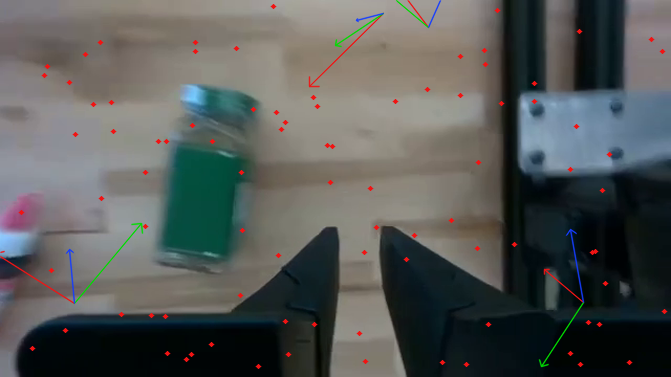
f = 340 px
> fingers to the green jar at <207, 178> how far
4.8 in
